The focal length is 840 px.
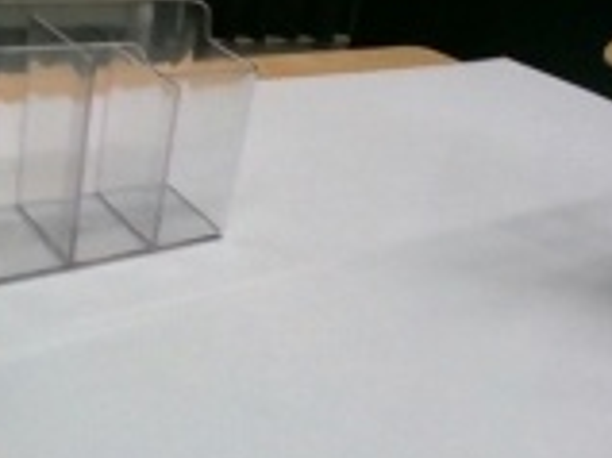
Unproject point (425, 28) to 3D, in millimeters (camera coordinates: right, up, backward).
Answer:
(240, 409, -1709)

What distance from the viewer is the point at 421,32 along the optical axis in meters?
1.718

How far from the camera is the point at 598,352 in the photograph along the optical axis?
0.391 metres

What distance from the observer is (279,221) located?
432 millimetres

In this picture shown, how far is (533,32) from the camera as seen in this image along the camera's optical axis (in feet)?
5.236

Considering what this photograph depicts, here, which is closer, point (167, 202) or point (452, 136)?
point (167, 202)

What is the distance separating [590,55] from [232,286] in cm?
129.4

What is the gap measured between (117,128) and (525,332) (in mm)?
202

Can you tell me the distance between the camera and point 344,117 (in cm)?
58.3

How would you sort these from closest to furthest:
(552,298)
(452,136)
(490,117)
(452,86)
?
(552,298) < (452,136) < (490,117) < (452,86)

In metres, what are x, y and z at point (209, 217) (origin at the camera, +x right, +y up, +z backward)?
(-0.046, 0.006, -0.392)

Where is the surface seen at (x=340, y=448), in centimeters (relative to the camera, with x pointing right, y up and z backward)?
(1.1, -7.4, -29.8)

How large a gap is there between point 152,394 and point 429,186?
0.857ft

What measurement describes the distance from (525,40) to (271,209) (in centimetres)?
129.8

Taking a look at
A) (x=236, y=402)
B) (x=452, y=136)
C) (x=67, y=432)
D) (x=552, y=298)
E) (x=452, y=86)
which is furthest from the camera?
(x=452, y=86)

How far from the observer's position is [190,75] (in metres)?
0.342

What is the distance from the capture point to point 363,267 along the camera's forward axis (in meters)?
0.409

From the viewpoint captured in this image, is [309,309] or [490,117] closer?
[309,309]

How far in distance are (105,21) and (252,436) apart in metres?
0.192

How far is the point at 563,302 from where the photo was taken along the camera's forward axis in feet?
1.384

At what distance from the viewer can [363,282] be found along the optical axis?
39.7 cm

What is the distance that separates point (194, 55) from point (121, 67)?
0.255 ft

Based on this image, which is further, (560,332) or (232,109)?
(560,332)
